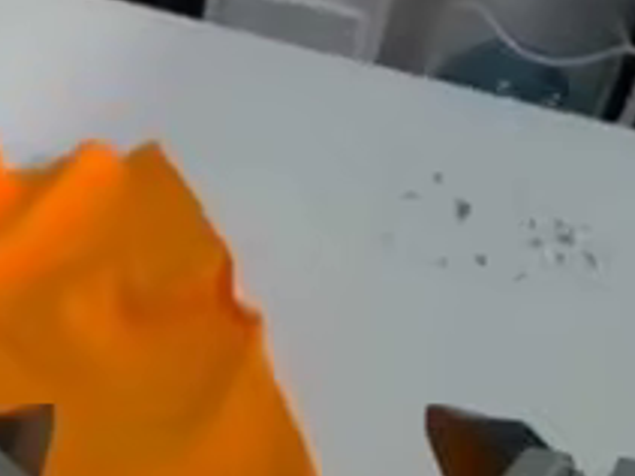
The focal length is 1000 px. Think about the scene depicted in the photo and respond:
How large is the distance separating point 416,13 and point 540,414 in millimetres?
1481

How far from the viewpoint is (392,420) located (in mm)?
417

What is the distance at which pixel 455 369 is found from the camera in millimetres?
453

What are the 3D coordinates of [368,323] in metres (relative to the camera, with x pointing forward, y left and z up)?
(0.463, -0.022, -0.039)

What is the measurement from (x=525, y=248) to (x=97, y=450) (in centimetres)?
26.9

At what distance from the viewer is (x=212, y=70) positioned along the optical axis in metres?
0.620

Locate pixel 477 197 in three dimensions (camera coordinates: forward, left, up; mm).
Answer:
(572, -87, 23)

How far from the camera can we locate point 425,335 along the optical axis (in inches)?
18.30

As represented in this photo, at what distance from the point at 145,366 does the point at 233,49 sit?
303mm

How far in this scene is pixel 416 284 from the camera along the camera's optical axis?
0.495 metres

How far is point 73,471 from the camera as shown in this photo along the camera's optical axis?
1.158 feet

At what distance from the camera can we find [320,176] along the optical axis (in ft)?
1.811

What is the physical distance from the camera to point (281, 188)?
532mm

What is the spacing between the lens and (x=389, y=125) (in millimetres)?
613

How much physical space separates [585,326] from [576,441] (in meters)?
0.081

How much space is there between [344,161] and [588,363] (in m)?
0.174

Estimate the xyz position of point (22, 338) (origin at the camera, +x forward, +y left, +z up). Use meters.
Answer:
(0.399, 0.121, -0.041)

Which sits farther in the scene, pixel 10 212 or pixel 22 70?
pixel 22 70

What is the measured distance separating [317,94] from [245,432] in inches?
11.52
